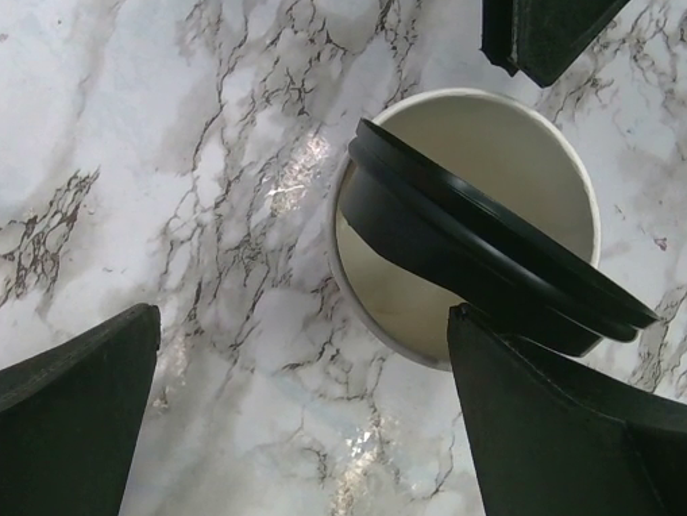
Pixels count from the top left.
**Question:** How far off is the lid at column 417, row 214 from the hand's fingertips?
**Answer:** 5.3 centimeters

**Question:** you're the gripper. is the cup at column 486, row 137 less than 4 centimeters from your fingertips? Reply YES or NO.
**Answer:** NO

